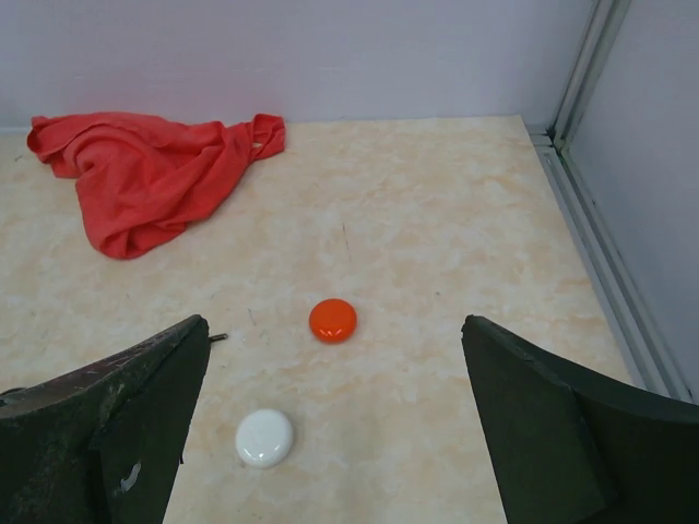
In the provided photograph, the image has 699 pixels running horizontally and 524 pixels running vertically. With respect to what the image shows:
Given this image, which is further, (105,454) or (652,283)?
(652,283)

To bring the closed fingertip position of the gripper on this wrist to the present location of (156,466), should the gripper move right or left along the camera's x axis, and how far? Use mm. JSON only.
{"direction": "left", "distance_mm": 45}

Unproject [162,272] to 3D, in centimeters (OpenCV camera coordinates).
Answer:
(-22.3, 0.8, 50.9)

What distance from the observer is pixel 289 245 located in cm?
52.6

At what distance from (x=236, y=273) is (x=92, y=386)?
0.425 m

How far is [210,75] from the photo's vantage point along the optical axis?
642 mm

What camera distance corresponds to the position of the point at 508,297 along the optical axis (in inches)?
18.16

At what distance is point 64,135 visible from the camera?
0.607m

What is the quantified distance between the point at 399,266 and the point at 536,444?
0.402 meters

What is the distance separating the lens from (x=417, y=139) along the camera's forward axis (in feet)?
2.137

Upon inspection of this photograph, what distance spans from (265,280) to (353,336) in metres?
0.126

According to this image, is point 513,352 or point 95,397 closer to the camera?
point 95,397

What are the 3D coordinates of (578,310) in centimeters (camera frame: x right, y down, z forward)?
(24.1, 4.7, 44.7)

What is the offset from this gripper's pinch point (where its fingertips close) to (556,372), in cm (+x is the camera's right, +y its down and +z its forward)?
(4.9, 0.3, -5.6)

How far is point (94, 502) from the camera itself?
0.080 m

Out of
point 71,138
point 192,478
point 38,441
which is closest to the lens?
point 38,441

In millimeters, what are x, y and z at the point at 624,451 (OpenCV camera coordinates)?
(43, 29, 66)

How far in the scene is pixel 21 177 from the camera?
64.1 centimetres

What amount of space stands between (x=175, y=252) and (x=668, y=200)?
56.1cm

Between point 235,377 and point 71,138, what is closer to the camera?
point 235,377

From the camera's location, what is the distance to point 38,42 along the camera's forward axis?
1.995ft

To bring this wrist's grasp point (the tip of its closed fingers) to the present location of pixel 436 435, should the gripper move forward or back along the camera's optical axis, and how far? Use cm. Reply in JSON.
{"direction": "forward", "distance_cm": 22.6}

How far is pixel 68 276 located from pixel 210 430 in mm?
283

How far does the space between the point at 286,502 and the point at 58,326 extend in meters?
0.321

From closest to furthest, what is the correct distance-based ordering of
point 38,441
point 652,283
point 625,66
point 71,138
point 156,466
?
point 38,441 < point 156,466 < point 652,283 < point 625,66 < point 71,138

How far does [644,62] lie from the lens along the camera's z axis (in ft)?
1.587

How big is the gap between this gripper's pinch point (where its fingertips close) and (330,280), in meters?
0.340
